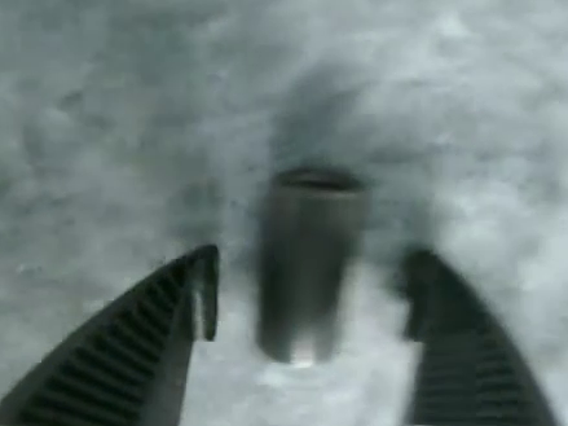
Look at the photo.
How wide is the dark tube-shaped sleeve from the gripper's point of view? Use cm.
1.8 centimetres
